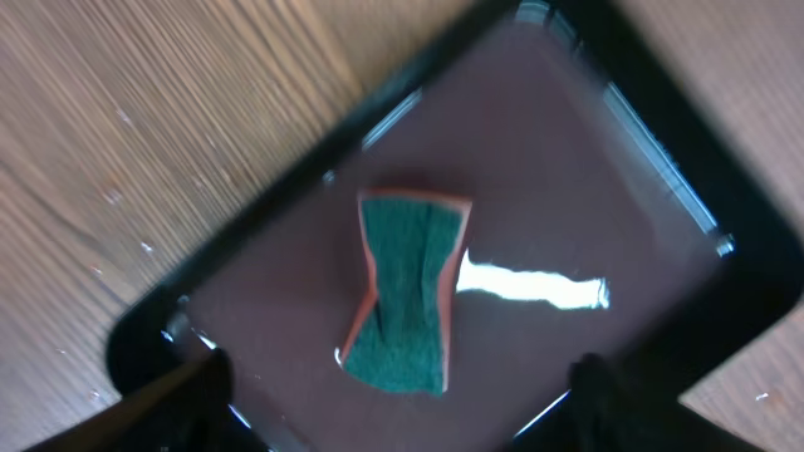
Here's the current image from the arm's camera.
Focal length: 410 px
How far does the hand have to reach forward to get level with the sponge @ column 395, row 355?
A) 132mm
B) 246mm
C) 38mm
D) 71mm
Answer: D
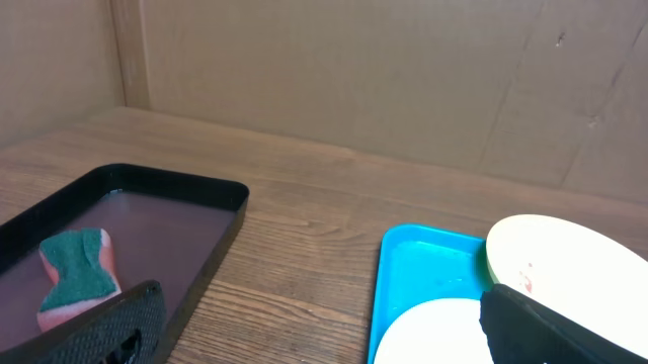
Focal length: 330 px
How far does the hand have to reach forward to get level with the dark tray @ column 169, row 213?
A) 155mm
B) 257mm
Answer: B
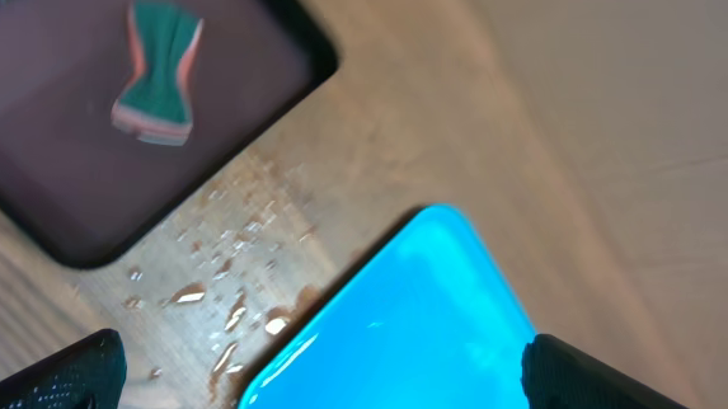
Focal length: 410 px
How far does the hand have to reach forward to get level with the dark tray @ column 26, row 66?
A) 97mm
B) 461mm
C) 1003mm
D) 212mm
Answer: D
